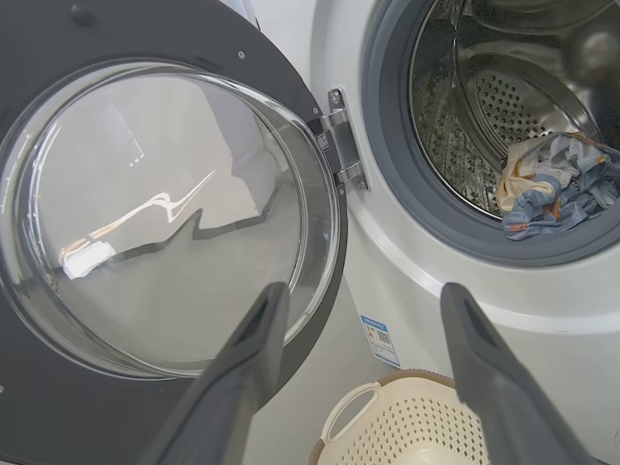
depth check: the spot at pixel (139, 433) beyond the spot at pixel (453, 159)? no
The spot at pixel (534, 240) is how far from the spot at pixel (136, 239) in cm? Straight line: 39.9 cm.
Which lies at the greater depth: the spot at pixel (136, 239) or the spot at pixel (287, 110)? Looks like the spot at pixel (287, 110).
What's the camera depth reading for the spot at pixel (414, 5) in cm? It's about 35.3 cm away.
What's the camera depth reading for the spot at pixel (534, 240) in cm? 39.0 cm or so.
